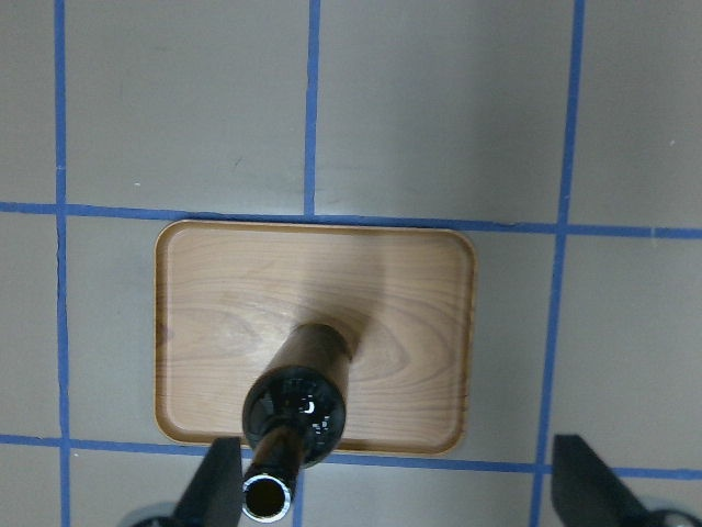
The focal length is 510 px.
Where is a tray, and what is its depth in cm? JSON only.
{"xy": [237, 284], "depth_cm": 50.1}
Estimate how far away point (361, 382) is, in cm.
50.8
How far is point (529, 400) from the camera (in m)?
0.507
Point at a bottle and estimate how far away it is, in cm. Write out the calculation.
Location: (293, 419)
Edge pixels: (249, 391), (330, 451)
Span in the image = √((330 - 249)² + (451 - 391)²) = 101 px
True span ≈ 6.8 cm
Depth = focal length · true span / span in the image = 510 · 6.8 / 101 = 34.3 cm
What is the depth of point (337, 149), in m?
0.487
